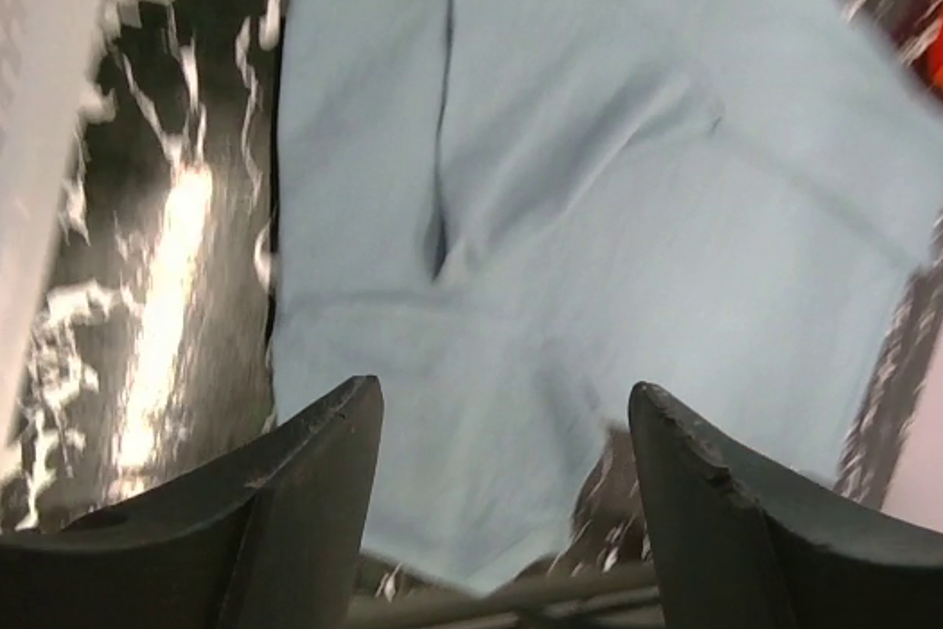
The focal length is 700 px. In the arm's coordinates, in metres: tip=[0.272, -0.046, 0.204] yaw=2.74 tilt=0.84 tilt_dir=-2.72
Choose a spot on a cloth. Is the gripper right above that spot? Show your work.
Cloth: pixel (600, 153)
Where the gripper would land: (227, 230)
Error right in the picture ≈ 0.197 m
Error up in the picture ≈ 0.026 m
Picture right, in the arm's axes = (cos(yaw), sin(yaw)) = (cos(2.74), sin(2.74)) = (-0.920, 0.391)
Picture up, in the arm's axes = (-sin(yaw), cos(yaw)) = (-0.391, -0.920)
Move = error right × picture right + error up × picture up = 0.197 × (-0.920, 0.391) + 0.026 × (-0.391, -0.920) = (-0.191, 0.053) m
Target = tip + move = (0.272, -0.046) + (-0.191, 0.053) = (0.081, 0.007) m
Distance to move = √((-0.191)² + 0.053²) = 0.198 m
Lined up (within 0.02 m)? 0.198 ≥ 0.02, so no
